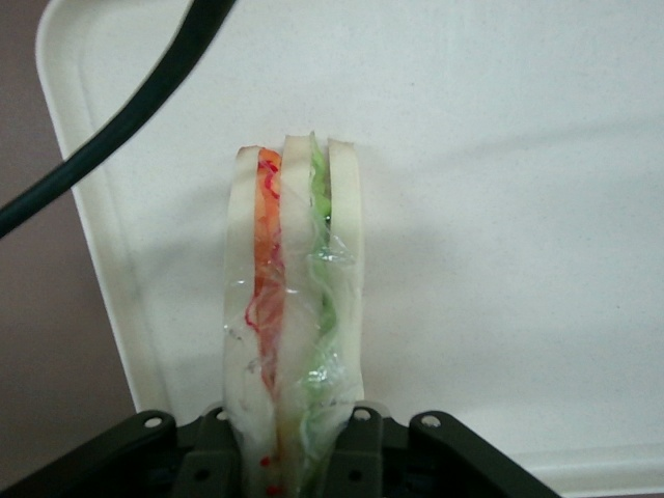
depth of the sandwich seen at (296,311)
In cm, please. No need to be exact.
Answer:
13
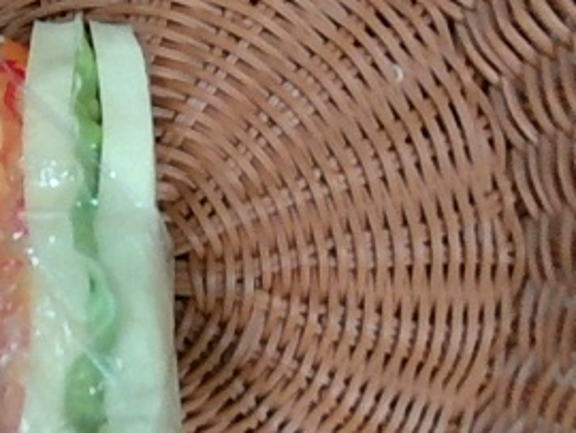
depth of the reddish-brown wicker basket seen at (474,156)
In cm, please. No need to be exact.
Answer:
23
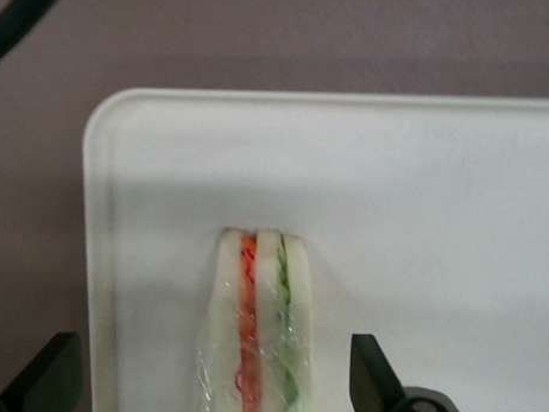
depth of the cream tray seen at (465,210)
In cm, please. No need to be exact.
Answer:
25
